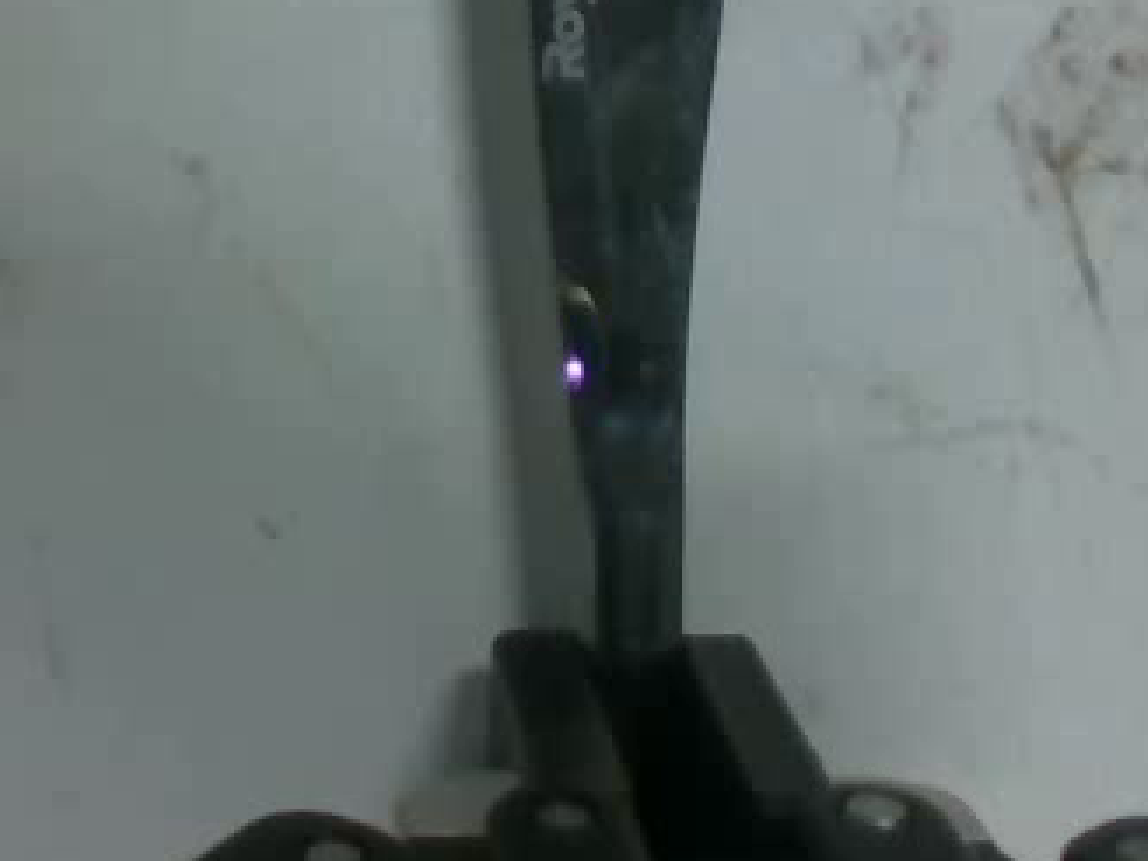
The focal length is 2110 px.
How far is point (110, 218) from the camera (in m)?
0.205
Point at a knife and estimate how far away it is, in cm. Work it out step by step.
Position in the image: (624, 236)
Edges: (536, 95), (711, 89)
Apparent size = sqrt((711 - 536)^2 + (95 - 89)^2) = 175 px
True size: about 1.6 cm
Distance from the camera = focal length * true size / apparent size = 2110 * 1.6 / 175 = 19.3 cm
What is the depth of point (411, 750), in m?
0.204
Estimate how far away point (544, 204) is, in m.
0.207
